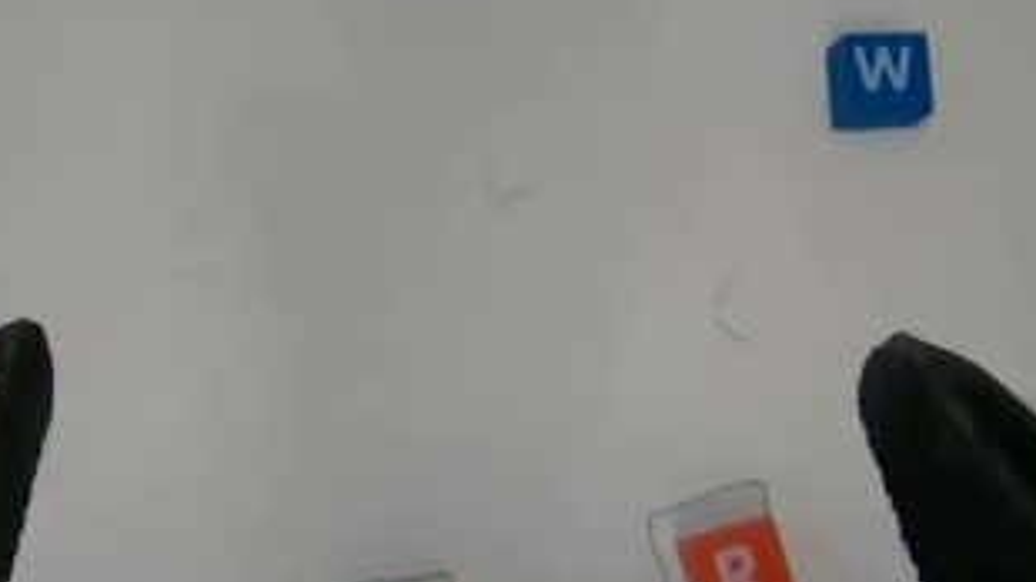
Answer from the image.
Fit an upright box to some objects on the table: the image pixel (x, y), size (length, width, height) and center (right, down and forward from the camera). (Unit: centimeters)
blue letter cube: [873, 78]; [3.2, 2.9, 1.6]; [12.2, -6.9, 40.2] cm

